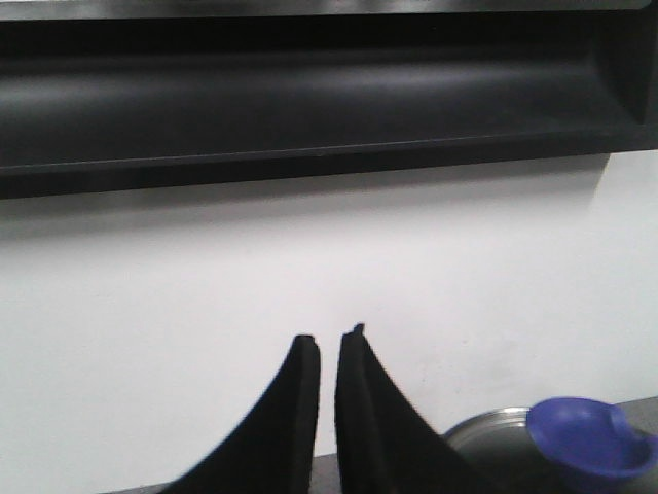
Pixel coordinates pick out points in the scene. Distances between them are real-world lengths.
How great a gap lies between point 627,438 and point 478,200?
271 mm

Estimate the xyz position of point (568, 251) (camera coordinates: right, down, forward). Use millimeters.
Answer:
(242, 25, 518)

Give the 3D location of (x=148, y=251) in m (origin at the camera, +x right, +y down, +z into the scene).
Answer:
(-0.155, 0.021, 0.436)

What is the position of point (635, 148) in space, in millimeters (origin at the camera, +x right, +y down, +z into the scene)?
(264, -67, 441)

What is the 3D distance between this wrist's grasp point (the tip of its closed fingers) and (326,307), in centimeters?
36.8

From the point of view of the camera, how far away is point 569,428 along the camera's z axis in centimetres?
26.4

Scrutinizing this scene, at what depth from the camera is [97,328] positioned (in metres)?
0.443

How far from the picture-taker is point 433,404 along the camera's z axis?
1.740 feet

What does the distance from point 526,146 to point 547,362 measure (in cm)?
25.6

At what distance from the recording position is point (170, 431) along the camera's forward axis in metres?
0.481

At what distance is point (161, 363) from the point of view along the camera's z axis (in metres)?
0.462

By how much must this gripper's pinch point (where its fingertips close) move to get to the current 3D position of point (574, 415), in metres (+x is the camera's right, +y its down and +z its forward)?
(0.129, 0.066, 0.153)

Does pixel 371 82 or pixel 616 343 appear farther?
pixel 616 343

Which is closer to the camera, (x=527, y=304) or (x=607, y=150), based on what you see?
(x=607, y=150)

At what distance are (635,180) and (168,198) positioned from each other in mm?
451

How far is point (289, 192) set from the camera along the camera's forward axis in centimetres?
45.0

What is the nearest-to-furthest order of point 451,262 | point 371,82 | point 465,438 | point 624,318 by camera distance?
1. point 465,438
2. point 371,82
3. point 451,262
4. point 624,318

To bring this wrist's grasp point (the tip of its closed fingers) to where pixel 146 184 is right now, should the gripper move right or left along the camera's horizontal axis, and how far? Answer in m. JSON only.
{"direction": "left", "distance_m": 0.131}

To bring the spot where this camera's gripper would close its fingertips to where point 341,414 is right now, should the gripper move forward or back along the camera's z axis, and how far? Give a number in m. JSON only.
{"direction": "back", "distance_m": 0.026}

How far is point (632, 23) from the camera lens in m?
0.427

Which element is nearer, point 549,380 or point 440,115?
point 440,115

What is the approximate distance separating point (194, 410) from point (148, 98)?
0.943 feet

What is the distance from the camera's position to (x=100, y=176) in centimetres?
35.4

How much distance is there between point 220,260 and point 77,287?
0.119 meters

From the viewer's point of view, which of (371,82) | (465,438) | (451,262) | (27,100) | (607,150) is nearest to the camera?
(465,438)

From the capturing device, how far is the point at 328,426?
512mm

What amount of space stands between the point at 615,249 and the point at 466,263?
16.1 cm
